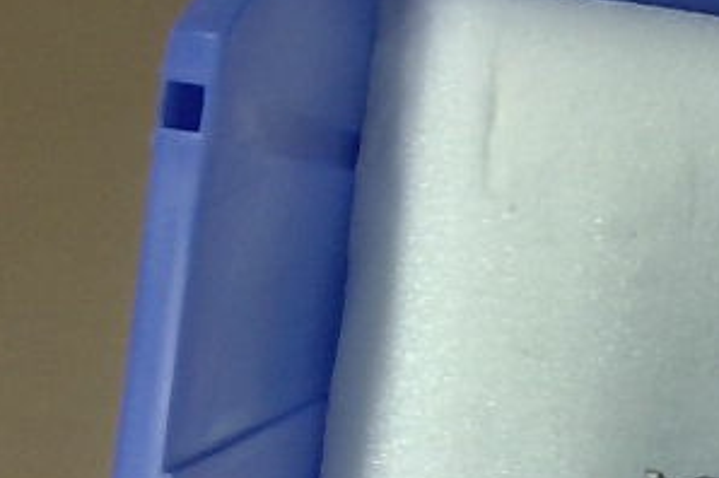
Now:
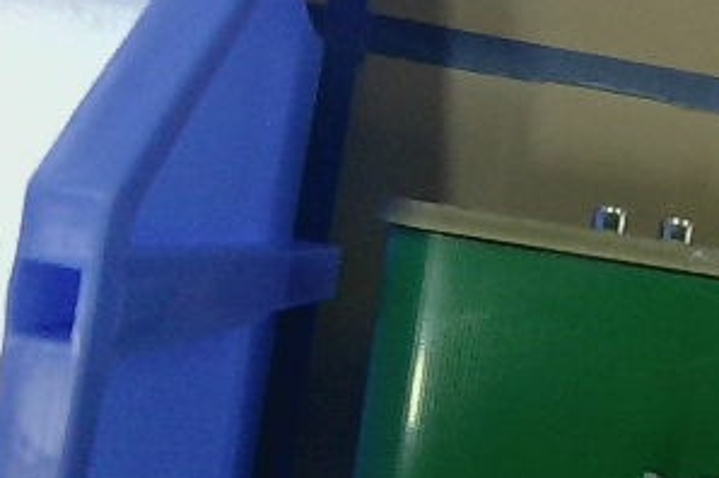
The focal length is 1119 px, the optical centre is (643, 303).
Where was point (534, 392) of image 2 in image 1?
out of view
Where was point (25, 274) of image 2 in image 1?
out of view
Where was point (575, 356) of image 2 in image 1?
out of view
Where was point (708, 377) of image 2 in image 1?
out of view
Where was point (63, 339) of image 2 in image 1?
out of view
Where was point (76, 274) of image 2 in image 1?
out of view
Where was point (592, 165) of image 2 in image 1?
out of view
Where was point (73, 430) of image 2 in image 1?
out of view
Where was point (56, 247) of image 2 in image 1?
out of view
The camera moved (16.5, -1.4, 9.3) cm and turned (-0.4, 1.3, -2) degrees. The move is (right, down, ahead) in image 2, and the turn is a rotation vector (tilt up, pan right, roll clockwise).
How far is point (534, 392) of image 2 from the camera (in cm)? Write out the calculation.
In image 1: out of view, so can't triangulate
Estimated depth ≈ 22.0 cm
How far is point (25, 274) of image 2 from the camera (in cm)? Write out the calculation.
In image 1: out of view, so can't triangulate
Estimated depth ≈ 15.1 cm
